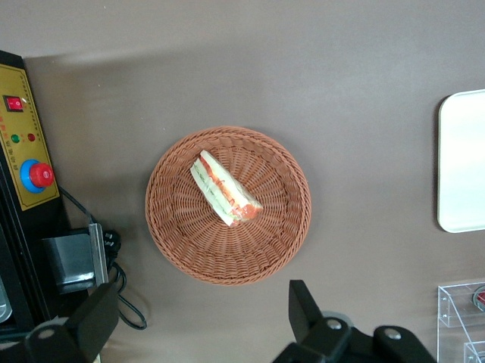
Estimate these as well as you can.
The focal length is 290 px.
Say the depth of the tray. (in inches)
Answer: roughly 21.7 inches
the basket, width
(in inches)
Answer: roughly 11.5 inches
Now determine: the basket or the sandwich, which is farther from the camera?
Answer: the basket
